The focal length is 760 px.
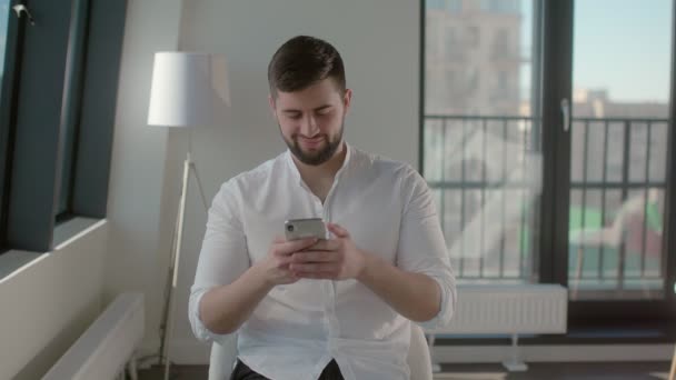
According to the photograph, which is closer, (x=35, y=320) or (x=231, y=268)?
(x=231, y=268)

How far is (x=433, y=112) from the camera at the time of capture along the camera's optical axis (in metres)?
4.37

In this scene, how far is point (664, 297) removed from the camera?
445cm

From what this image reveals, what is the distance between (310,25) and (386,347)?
99.5 inches

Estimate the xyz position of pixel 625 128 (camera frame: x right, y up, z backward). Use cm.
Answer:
(177, 38, -467)

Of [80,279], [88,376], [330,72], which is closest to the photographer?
[330,72]

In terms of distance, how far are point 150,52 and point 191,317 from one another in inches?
90.3

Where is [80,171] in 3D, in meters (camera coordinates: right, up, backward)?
(-1.28, 0.09, -3.76)

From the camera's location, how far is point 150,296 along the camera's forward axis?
3.96 meters

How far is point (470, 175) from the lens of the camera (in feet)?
14.9

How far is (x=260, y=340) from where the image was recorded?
188 centimetres

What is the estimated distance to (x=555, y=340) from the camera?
4191 millimetres

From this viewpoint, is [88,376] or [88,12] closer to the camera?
[88,376]

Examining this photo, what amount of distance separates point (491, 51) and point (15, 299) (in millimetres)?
2963

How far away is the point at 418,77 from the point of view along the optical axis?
4.11 metres

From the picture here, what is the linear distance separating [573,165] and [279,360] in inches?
127

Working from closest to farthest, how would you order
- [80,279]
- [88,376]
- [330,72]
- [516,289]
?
[330,72] → [88,376] → [80,279] → [516,289]

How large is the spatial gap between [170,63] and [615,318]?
289cm

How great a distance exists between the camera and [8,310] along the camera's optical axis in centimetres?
235

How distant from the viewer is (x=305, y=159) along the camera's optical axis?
1.90m

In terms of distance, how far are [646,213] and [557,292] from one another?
3.35 feet

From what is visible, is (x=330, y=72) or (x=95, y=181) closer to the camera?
(x=330, y=72)

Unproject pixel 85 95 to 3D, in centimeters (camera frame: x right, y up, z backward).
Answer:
(-125, 47, -373)
